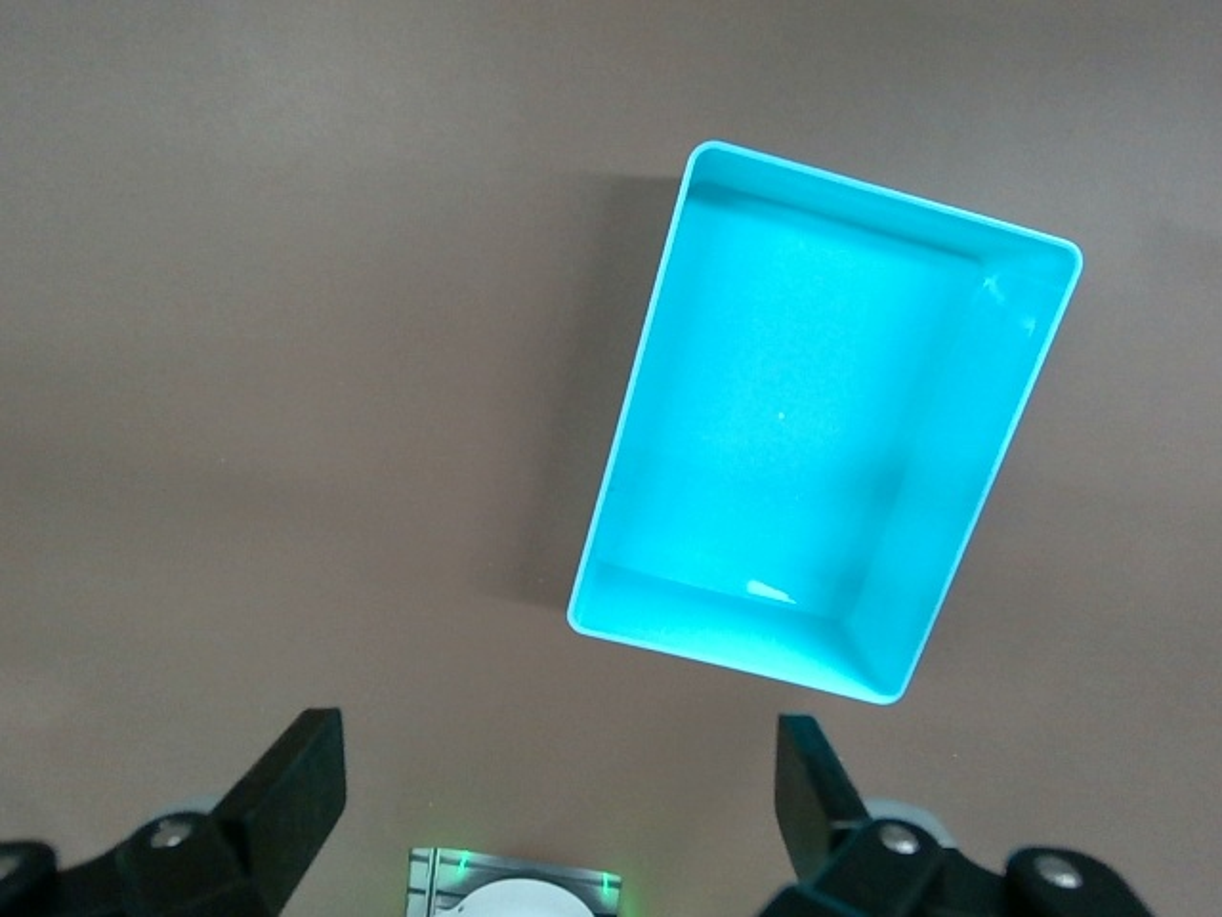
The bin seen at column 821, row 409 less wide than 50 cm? yes
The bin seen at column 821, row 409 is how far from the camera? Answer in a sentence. The distance between the lens and the bin seen at column 821, row 409 is 55.4 cm.
